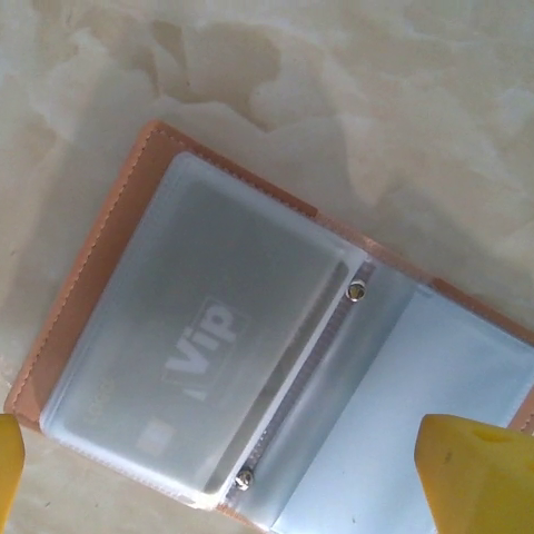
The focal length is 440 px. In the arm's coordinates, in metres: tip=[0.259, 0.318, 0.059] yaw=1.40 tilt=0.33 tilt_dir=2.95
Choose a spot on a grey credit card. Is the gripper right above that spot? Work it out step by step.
Grey credit card: at (196, 344)
Spot straight below the gripper: (219, 372)
Offset right in the image ≈ -0.008 m
Offset up in the image ≈ 0.009 m
Image right, in the arm's axes = (cos(yaw), sin(yaw)) = (cos(1.40), sin(1.40)) = (0.170, 0.985)
Image up, in the arm's axes = (-sin(yaw), cos(yaw)) = (-0.985, 0.170)
Move = offset right × image right + offset up × image up = -0.008 × (0.170, 0.985) + 0.009 × (-0.985, 0.170) = (-0.010, -0.006) m
Goal = tip + move = (0.259, 0.318) + (-0.010, -0.006) = (0.249, 0.312) m
Length of the move = √((-0.010)² + (-0.006)²) = 0.012 m
Lined up (within 0.02 m)? 0.012 < 0.02, so yes
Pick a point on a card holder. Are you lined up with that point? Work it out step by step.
Card holder: at (140, 200)
Spot straight below the gripper: (219, 372)
Offset right in the image ≈ -0.024 m
Offset up in the image ≈ 0.052 m
Image right, in the arm's axes = (cos(yaw), sin(yaw)) = (cos(1.40), sin(1.40)) = (0.170, 0.985)
Image up, in the arm's axes = (-sin(yaw), cos(yaw)) = (-0.985, 0.170)
Move = offset right × image right + offset up × image up = -0.024 × (0.170, 0.985) + 0.052 × (-0.985, 0.170) = (-0.055, -0.015) m
Goal = tip + move = (0.259, 0.318) + (-0.055, -0.015) = (0.204, 0.303) m
Length of the move = √((-0.055)² + (-0.015)²) = 0.057 m
Lined up (within 0.02 m)? 0.057 ≥ 0.02, so no
